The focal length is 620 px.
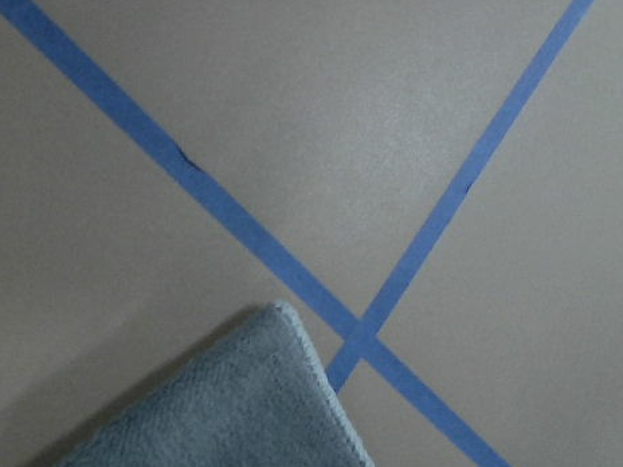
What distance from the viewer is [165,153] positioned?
218mm

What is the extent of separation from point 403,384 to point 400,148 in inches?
3.88

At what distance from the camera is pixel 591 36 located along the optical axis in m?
0.319

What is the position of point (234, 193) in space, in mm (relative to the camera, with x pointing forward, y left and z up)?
(229, 28, 15)

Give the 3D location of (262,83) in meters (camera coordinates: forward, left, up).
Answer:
(0.235, 0.019, 0.057)

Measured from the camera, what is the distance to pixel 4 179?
0.195 meters

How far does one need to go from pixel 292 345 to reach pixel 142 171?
0.270ft

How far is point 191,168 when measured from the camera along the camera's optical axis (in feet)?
0.729

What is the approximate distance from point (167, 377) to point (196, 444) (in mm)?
24

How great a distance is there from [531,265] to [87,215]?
0.199m

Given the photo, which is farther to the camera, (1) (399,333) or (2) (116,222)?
(1) (399,333)

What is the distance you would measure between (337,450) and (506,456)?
0.094 metres

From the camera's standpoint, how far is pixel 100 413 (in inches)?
8.10

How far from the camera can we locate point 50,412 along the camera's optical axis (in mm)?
199

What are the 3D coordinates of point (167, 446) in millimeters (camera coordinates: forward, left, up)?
(206, 47, -69)

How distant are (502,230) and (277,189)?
4.49 inches

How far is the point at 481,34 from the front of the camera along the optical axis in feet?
0.935

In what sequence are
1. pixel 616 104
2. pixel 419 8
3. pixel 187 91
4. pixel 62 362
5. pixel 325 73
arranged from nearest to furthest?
1. pixel 62 362
2. pixel 187 91
3. pixel 325 73
4. pixel 419 8
5. pixel 616 104

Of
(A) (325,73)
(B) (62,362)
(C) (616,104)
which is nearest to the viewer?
(B) (62,362)

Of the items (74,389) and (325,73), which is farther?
(325,73)

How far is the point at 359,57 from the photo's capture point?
25.5 cm

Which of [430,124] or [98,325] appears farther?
[430,124]

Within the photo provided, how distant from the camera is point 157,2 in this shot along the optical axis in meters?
0.218
